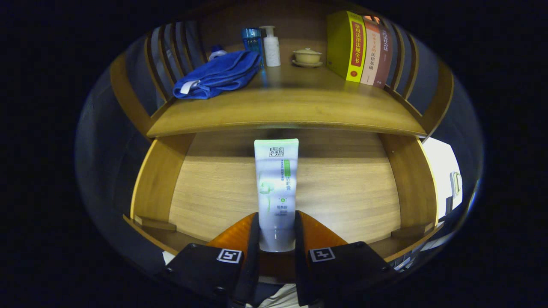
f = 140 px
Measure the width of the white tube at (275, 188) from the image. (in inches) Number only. 1.3
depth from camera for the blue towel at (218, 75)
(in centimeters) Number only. 19.8
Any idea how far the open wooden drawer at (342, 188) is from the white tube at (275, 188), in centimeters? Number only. 18.2
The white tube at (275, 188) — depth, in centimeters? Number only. 12.1
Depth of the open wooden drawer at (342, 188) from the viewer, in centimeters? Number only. 24.7
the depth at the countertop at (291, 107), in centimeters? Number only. 18.5
